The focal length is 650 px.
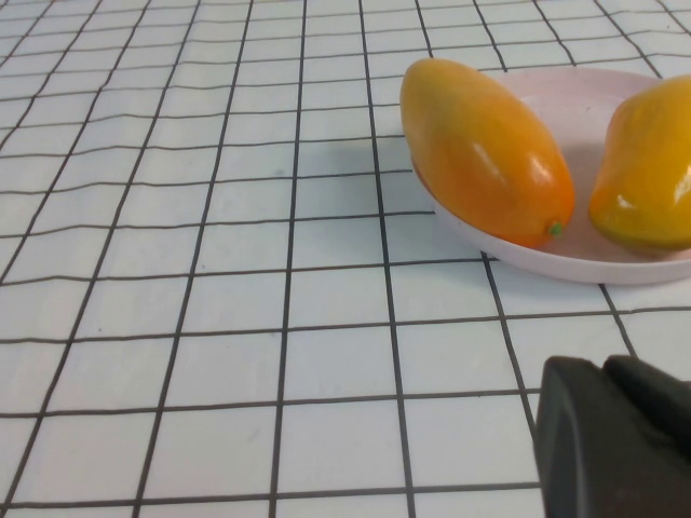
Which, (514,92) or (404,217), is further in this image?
(514,92)

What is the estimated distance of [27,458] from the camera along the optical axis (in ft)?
0.825

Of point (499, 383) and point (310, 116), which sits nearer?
point (499, 383)

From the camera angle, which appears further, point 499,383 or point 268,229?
point 268,229

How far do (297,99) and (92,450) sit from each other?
270 millimetres

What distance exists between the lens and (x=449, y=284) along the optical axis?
0.985ft

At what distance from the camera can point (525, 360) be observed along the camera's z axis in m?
0.265

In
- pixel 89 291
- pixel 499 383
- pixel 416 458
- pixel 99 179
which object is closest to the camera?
pixel 416 458

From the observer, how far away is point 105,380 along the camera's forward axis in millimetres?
276

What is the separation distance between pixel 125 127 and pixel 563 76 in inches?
10.97

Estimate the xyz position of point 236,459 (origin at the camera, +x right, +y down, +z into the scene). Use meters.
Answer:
(-0.039, 0.071, 0.244)

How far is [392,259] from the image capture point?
31.6 centimetres

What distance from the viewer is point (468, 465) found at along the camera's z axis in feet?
0.768

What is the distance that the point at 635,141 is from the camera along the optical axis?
28.5 cm

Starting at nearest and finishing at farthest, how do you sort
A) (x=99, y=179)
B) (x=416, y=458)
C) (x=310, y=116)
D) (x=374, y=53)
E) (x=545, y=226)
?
(x=416, y=458), (x=545, y=226), (x=99, y=179), (x=310, y=116), (x=374, y=53)

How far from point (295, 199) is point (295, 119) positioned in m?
0.086

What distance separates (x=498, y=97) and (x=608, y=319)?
11.2 centimetres

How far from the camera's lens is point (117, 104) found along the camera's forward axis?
1.494ft

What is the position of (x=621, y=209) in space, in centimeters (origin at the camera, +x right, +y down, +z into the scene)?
(11.7, -2.4, 27.5)

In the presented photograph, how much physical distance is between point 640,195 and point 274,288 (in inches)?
6.46

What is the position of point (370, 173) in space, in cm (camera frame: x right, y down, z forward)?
(1.7, -5.4, 37.0)

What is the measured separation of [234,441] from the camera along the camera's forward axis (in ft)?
0.817

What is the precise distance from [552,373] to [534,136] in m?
0.203
